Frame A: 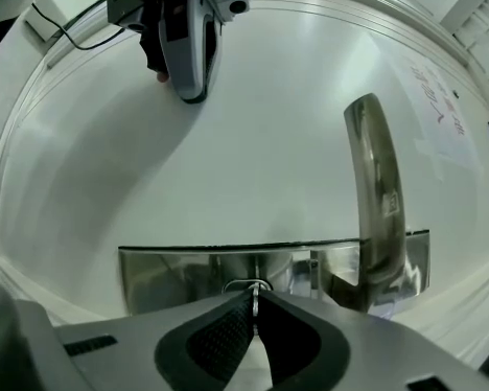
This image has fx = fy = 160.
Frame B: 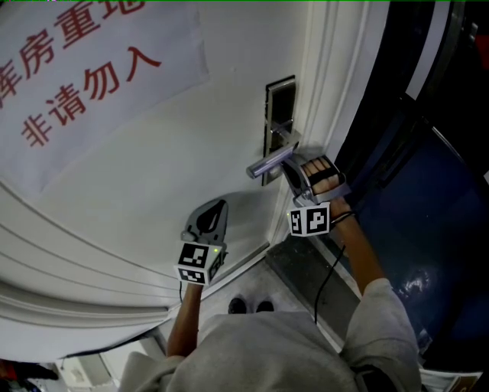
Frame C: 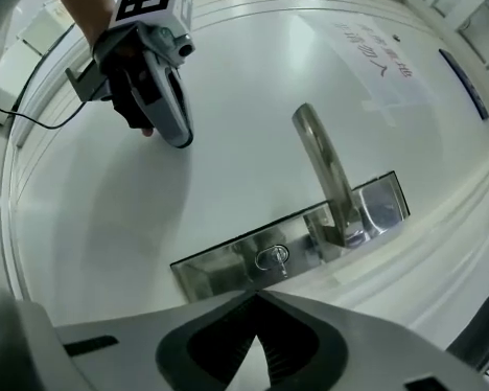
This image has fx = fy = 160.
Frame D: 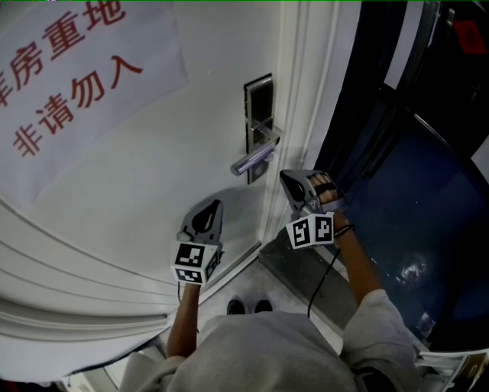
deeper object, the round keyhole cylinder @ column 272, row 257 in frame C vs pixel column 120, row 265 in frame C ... Pixel column 120, row 265 in frame C.
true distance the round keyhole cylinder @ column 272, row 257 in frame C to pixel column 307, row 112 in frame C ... 15.3 centimeters.
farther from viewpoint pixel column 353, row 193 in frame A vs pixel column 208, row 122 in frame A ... Pixel column 208, row 122 in frame A.
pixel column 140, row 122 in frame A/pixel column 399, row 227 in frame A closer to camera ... Pixel column 399, row 227 in frame A.
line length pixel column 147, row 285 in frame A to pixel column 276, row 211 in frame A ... 13.8 centimeters.
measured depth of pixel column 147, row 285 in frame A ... 12.0 centimeters.
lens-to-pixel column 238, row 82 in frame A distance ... 16.6 centimeters.
